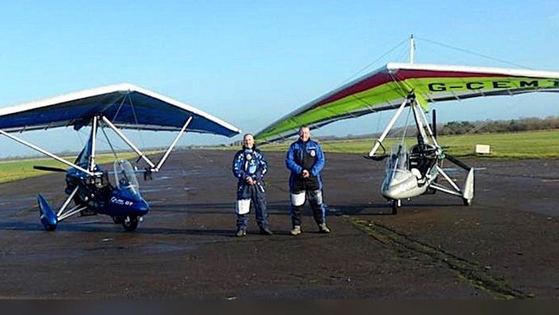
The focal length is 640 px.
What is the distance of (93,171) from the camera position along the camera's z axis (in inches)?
533

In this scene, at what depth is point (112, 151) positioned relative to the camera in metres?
14.1

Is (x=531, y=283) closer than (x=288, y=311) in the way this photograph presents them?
No

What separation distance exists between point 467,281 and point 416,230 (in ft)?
13.7

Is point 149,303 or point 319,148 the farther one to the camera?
point 319,148

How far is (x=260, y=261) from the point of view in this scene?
28.9ft

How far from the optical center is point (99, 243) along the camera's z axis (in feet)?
37.9

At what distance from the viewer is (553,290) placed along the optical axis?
20.5 feet

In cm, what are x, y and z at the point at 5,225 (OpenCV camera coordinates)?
(-663, 165, 1559)

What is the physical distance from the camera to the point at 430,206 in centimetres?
1470

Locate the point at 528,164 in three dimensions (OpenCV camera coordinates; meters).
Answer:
(11.62, 0.32, 30.02)

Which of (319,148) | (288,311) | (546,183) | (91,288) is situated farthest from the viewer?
(546,183)

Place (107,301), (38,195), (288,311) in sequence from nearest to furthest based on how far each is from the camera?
1. (288,311)
2. (107,301)
3. (38,195)

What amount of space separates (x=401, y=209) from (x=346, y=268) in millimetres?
6538

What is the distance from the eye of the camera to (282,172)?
34375 mm

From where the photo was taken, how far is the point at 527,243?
915 cm

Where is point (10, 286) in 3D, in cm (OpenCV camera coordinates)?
(-325, 156, 778)

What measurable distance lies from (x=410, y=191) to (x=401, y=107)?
193cm

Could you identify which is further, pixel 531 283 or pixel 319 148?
pixel 319 148

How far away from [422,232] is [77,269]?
5563 mm

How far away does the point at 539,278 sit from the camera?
686 cm

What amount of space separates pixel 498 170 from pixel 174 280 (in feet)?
71.2

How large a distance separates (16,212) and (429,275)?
1533 cm
